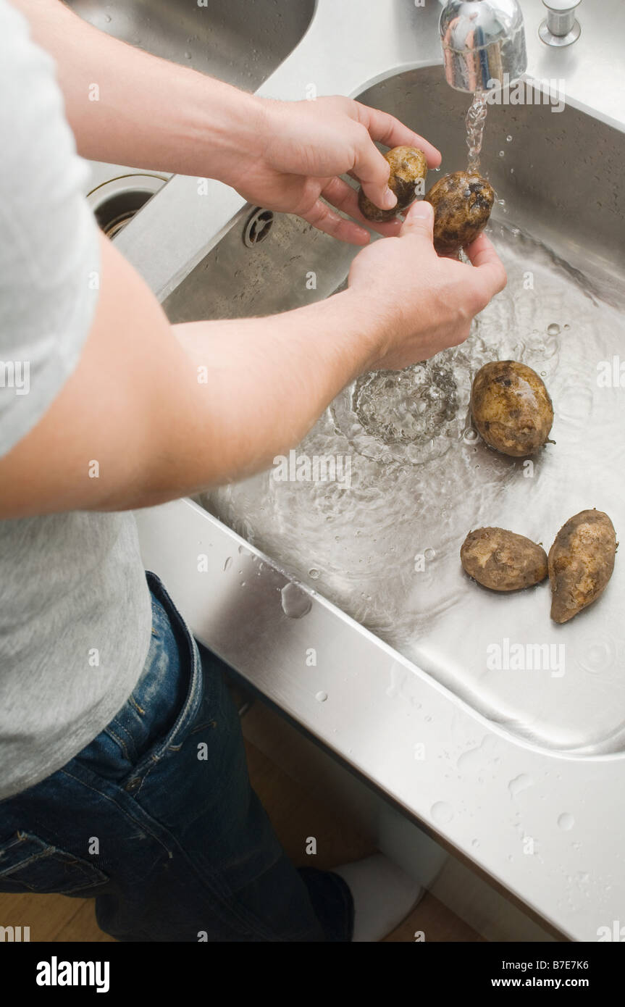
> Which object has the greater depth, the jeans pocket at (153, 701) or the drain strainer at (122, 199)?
The drain strainer.
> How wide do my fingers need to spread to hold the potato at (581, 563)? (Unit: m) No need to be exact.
Approx. 0.05 m.
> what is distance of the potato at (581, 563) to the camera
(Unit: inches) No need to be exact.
Approx. 33 in.
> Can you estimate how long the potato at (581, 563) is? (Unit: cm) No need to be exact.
Approx. 8 cm.
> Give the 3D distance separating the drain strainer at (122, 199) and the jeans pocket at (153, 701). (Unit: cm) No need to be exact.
Approx. 58 cm.
